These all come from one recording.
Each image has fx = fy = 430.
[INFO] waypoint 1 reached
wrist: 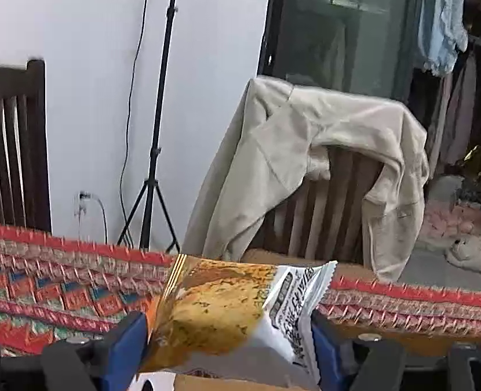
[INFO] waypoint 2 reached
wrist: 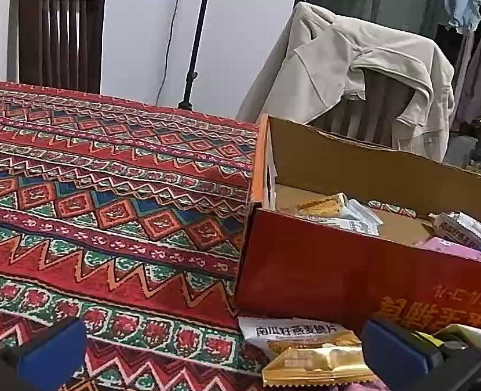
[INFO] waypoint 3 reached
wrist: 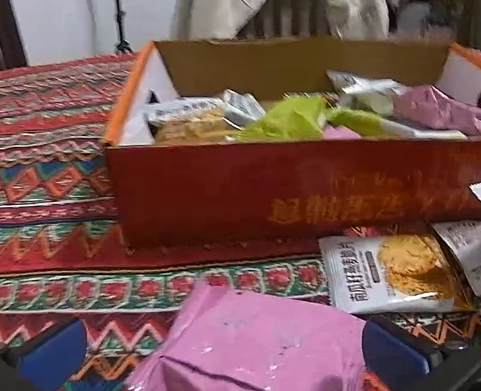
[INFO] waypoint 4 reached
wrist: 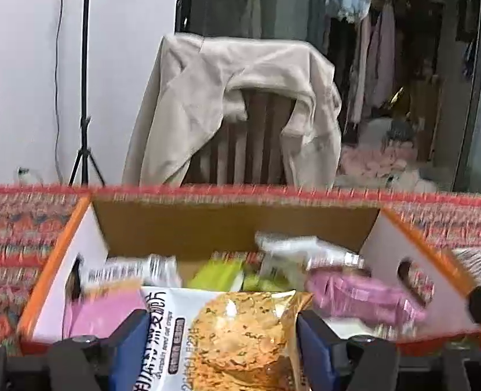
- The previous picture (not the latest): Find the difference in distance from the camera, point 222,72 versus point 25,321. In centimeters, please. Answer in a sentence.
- Point 222,72 is 21.6 cm farther back.
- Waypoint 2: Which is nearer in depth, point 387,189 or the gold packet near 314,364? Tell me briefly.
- The gold packet near 314,364, I think.
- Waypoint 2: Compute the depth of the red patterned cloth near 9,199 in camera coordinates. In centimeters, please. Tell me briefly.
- Around 31.4 cm.
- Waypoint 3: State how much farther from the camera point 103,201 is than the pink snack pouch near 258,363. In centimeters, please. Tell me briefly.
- By about 13.1 cm.
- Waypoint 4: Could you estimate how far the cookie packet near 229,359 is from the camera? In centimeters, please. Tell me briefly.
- About 13.1 cm from the camera.
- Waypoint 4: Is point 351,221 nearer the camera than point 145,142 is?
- Yes
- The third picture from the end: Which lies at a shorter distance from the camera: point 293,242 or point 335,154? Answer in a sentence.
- Point 293,242 sits closer.
